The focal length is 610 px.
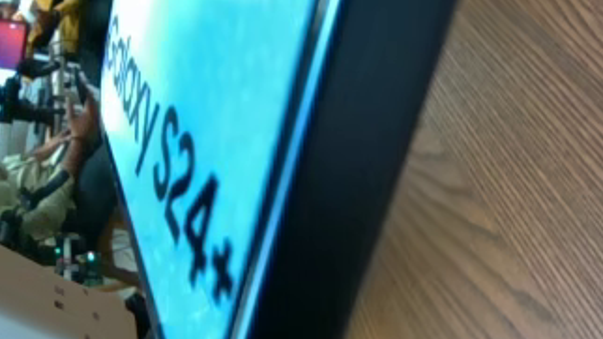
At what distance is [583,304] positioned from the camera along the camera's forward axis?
0.291 meters

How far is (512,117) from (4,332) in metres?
0.300

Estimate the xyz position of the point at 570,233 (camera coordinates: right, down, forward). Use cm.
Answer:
(12.2, 2.9, 30.0)

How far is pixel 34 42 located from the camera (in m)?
3.074

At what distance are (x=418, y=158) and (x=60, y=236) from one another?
68.73 inches

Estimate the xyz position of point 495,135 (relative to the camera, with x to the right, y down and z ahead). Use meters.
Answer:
(0.104, -0.019, 0.346)

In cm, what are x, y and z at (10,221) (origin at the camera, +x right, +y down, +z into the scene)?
(-91.2, 16.6, 181.5)

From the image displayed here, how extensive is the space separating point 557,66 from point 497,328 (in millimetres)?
136

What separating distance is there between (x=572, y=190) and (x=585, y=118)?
0.110 ft

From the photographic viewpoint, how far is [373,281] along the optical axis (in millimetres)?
424

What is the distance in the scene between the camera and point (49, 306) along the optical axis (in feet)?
1.128

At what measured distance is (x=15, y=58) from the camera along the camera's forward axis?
3033mm

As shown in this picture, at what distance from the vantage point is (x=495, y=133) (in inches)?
13.61

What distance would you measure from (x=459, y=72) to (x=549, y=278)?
13.1 centimetres

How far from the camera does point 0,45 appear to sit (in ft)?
9.872

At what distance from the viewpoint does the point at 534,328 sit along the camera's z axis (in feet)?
1.019

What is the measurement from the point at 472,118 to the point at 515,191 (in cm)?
5.4

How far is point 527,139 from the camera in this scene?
327 mm
